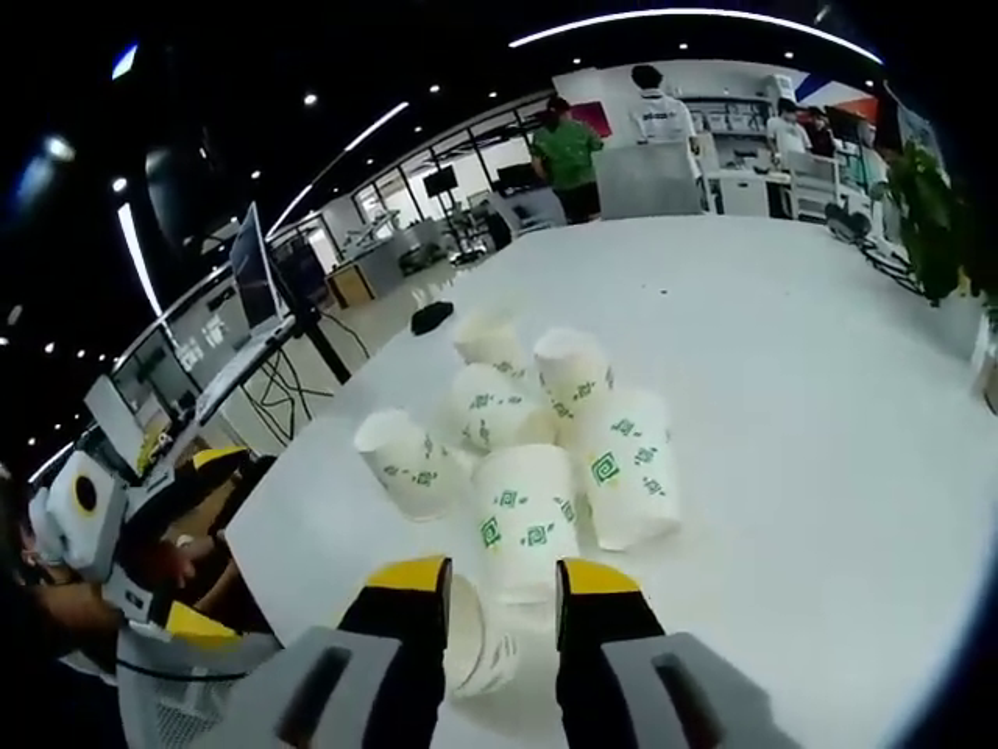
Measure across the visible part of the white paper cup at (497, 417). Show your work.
True size ≈ 6.0 cm
Opposite edges: (476, 447), (519, 389)
Size in the image = √((519 − 476)² + (447 − 389)²) = 72 px
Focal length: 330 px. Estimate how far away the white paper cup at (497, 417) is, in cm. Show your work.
Distance = focal length × true size ÷ size in the image = 330 × 6.0 ÷ 72 = 27.5 cm
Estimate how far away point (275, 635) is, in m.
0.20
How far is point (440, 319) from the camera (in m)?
0.61
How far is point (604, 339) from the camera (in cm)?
38.5
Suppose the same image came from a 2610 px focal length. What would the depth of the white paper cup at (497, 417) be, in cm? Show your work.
Distance = focal length × true size ÷ size in the image = 2610 × 6.0 ÷ 72 = 217.5 cm
